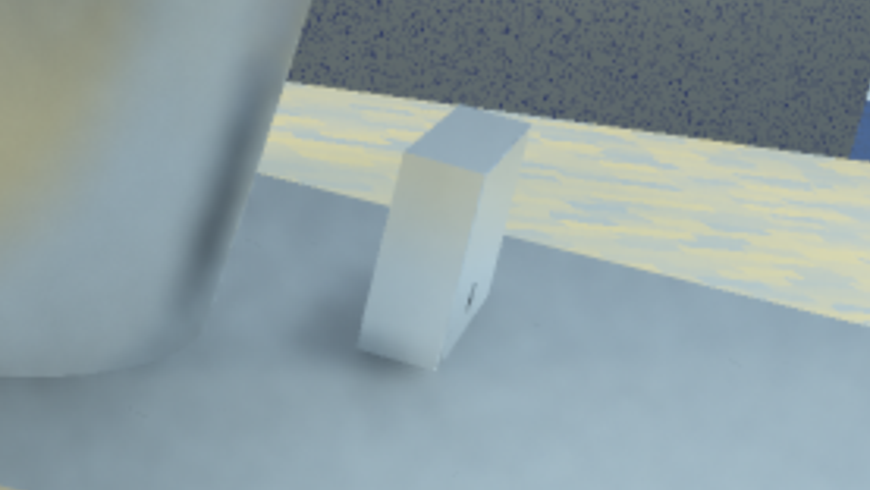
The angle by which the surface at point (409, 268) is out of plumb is 0°.
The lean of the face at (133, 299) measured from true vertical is 6°.
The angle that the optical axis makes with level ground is 15°.
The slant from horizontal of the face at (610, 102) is 90°.
